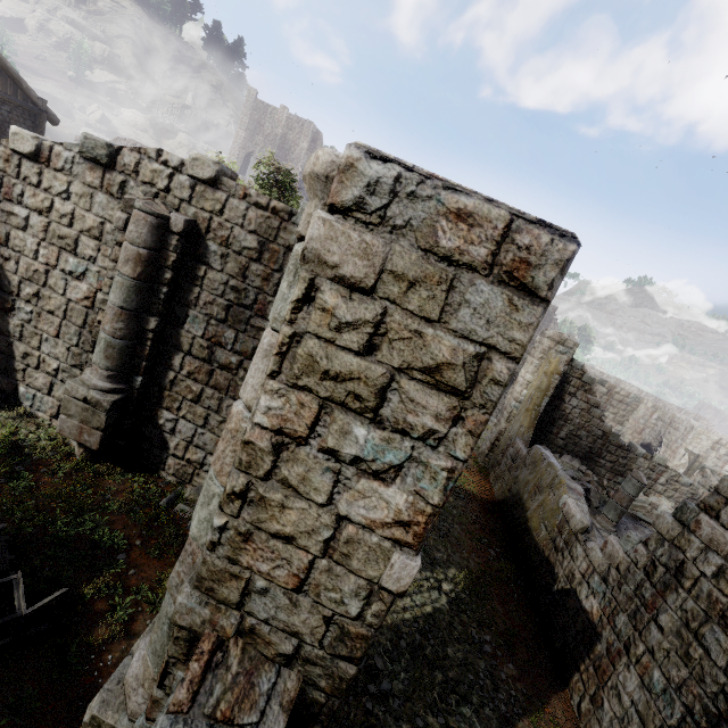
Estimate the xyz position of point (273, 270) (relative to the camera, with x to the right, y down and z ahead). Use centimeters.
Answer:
(-176, -183, 710)

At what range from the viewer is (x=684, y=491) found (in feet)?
56.2

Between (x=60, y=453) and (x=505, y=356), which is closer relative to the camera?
(x=505, y=356)

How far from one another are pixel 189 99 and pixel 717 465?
102 meters

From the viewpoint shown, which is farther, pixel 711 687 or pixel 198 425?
pixel 198 425

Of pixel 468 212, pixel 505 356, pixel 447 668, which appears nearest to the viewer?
pixel 468 212

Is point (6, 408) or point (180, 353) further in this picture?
point (6, 408)

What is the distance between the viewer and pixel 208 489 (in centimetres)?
279

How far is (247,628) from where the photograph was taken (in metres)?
2.54

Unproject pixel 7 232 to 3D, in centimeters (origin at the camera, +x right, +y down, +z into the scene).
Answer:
(-744, -274, 759)

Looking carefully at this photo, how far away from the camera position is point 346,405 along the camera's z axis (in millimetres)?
2131

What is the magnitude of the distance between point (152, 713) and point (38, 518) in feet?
16.7

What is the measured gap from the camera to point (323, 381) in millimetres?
2117

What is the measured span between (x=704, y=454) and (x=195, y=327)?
32394 mm

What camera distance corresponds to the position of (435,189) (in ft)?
6.06

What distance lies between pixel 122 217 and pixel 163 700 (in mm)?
7396

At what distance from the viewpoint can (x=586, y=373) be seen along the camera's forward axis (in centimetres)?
1683

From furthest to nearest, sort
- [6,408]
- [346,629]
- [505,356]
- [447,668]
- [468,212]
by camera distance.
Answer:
[6,408] > [447,668] > [346,629] > [505,356] > [468,212]

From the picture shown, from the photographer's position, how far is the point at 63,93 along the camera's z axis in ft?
213

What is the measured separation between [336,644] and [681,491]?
2150 centimetres

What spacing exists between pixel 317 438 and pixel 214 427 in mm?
6561

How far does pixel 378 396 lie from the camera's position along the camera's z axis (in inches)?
82.6

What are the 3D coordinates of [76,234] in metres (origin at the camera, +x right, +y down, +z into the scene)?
(-5.86, -2.63, 7.43)
